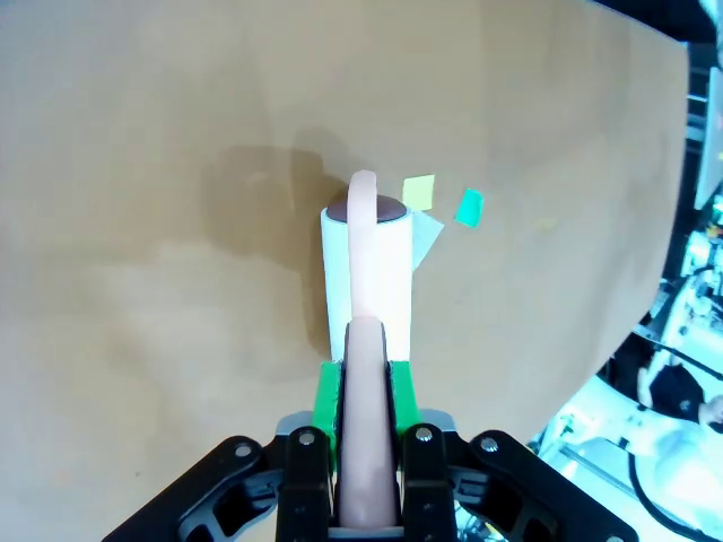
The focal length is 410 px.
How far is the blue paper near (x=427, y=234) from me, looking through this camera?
0.251 m
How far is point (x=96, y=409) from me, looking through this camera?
0.172 m
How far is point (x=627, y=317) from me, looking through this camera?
0.678 m
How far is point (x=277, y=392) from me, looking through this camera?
0.238 m
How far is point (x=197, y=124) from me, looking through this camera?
0.160 m
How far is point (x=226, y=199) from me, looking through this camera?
0.180 m
